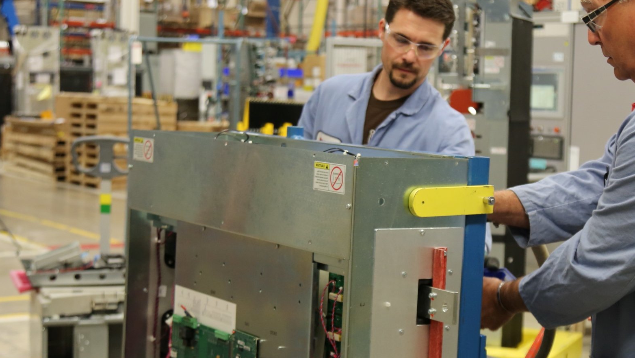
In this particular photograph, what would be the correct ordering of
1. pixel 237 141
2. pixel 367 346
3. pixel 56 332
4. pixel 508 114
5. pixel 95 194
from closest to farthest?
pixel 367 346 → pixel 237 141 → pixel 56 332 → pixel 508 114 → pixel 95 194

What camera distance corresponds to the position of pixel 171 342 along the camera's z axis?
2257 mm

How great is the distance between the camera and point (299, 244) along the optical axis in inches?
67.5

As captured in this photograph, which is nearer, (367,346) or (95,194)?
(367,346)

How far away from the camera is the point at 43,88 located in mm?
12903

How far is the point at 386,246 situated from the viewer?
1603mm

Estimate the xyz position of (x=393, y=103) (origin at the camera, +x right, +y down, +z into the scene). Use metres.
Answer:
(0.24, -0.24, 2.65)

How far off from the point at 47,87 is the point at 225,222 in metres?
11.7

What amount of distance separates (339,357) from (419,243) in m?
0.31

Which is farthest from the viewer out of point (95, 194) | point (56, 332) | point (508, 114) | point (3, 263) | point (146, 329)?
point (95, 194)

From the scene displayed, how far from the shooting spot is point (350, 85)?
8.99 feet

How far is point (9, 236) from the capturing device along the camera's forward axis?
8.19 metres

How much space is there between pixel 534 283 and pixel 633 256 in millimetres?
243

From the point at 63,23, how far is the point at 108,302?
36.9 ft

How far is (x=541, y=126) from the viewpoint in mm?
6116

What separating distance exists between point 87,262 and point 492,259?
6.85ft

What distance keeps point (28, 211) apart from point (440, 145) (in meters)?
8.06

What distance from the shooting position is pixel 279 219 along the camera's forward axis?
1771 mm

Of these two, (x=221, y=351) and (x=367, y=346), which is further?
(x=221, y=351)

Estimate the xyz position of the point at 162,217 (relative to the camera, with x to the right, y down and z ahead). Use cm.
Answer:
(-42, 11, 233)

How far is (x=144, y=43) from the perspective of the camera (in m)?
13.8

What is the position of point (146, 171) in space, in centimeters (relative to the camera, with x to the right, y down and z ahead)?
(-46, -2, 229)
